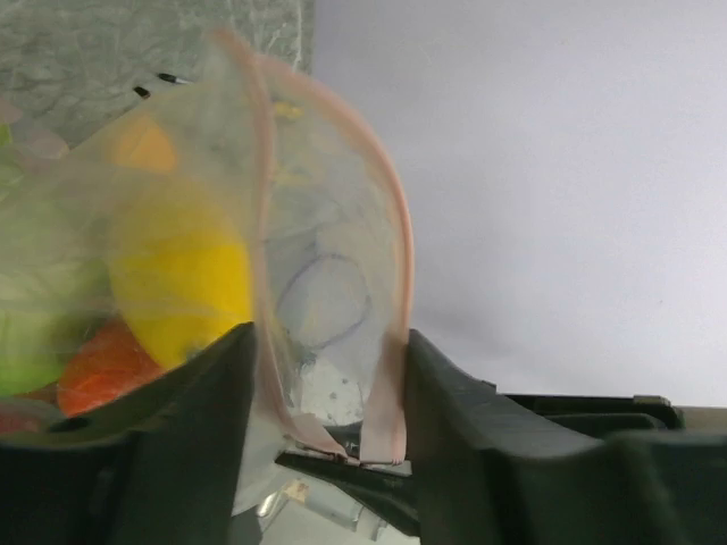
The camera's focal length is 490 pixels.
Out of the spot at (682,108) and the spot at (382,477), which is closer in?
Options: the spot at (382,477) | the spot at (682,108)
the spot at (382,477)
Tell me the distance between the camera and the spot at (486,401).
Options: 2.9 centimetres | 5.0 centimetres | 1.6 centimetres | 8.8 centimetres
8.8 centimetres
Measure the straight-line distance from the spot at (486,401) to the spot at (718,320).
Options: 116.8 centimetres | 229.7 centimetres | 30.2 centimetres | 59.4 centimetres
59.4 centimetres
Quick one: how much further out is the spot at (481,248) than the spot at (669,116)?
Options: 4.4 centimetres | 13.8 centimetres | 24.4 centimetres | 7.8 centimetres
13.8 centimetres
